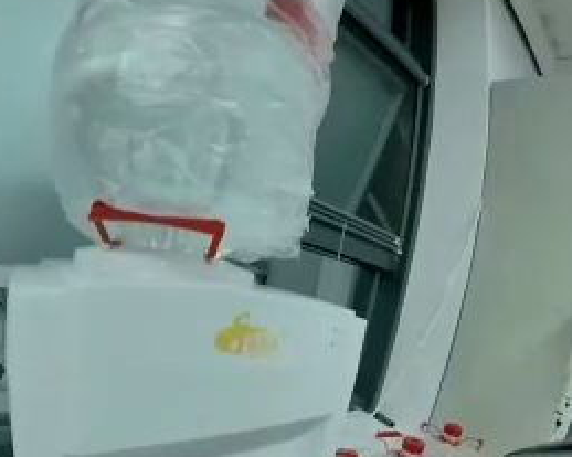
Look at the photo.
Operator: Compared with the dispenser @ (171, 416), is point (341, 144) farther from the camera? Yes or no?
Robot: yes
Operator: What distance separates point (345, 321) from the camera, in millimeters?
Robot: 292 mm
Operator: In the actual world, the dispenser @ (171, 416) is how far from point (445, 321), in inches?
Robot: 50.0 in
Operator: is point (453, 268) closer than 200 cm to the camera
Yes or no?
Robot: yes
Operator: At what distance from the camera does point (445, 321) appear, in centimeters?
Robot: 121.7 cm
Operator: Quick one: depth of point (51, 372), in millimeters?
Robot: 132 mm
